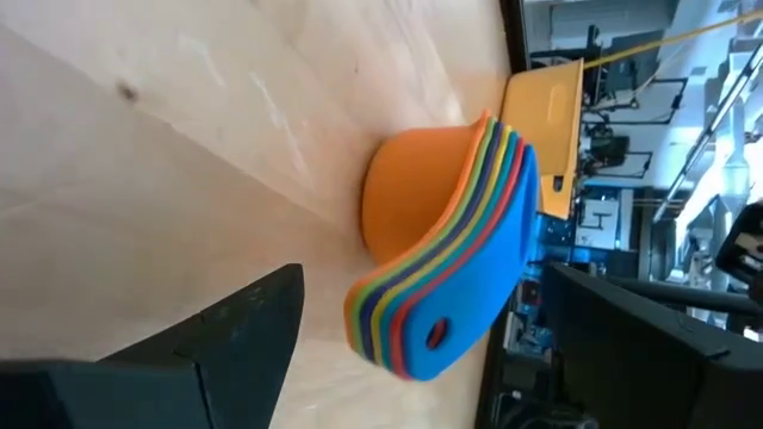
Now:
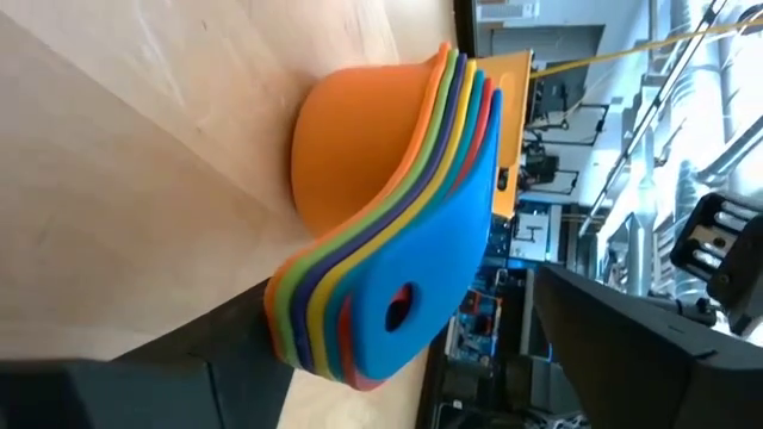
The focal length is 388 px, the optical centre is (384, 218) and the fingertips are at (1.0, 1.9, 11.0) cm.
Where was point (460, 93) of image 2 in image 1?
[496, 154]
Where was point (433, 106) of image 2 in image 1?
[472, 168]
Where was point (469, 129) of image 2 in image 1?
[499, 185]
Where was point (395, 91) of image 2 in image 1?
[443, 149]
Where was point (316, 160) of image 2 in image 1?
[381, 204]
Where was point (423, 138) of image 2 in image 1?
[462, 194]
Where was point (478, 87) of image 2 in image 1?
[511, 147]
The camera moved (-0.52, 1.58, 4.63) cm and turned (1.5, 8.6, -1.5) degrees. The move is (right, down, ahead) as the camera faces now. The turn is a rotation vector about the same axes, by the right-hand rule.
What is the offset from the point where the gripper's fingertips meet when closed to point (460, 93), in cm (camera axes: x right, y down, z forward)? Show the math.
In image 1: (496, 154)
Lens distortion: small
With the camera's turn undone = (496, 154) rotated by (-1.5, -8.6, 1.5) degrees = (436, 168)
Shift in y = 168 - 93 = 75 px
Pixels from centre = 168 - 218 = -50 px
Depth = (focal length * move down - pixels from centre * move ahead) / shift = (388 * 1.58 - (-50) * 4.63) / 75 = (613.04 - (-231.5)) / 75 = 844.54 / 75 = 11.3 cm
Right of the camera = (x - centre x) * depth / focal length = (460 - 384) * 11.3 / 388 = 2.2 cm
Down from the camera = (y - centre y) * depth / focal length = (93 - 218) * 11.3 / 388 = -3.6 cm
From the fingertips = (right, down, depth) - fingertips = (2.2, -3.6, 11.3) - (1.0, 1.9, 11.0) = (1.2, -5.5, 0.3) cm
Is that point where the fingertips would close? no
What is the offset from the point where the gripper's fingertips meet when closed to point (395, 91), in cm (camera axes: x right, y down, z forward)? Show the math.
In image 1: (443, 149)
Lens distortion: small
With the camera's turn undone = (443, 149) rotated by (-1.5, -8.6, 1.5) degrees = (386, 161)
Shift in y = 161 - 91 = 70 px
Pixels from centre = 161 - 218 = -57 px
Depth = (focal length * move down - pixels from centre * move ahead) / shift = (388 * 1.58 - (-57) * 4.63) / 70 = (613.04 - (-263.91)) / 70 = 876.95 / 70 = 12.5 cm
Right of the camera = (x - centre x) * depth / focal length = (395 - 384) * 12.5 / 388 = 0.4 cm
Down from the camera = (y - centre y) * depth / focal length = (91 - 218) * 12.5 / 388 = -4.1 cm
From the fingertips = (right, down, depth) - fingertips = (0.4, -4.1, 12.5) - (1.0, 1.9, 11.0) = (-0.6, -6.0, 1.5) cm
Is that point where the fingertips would close? no
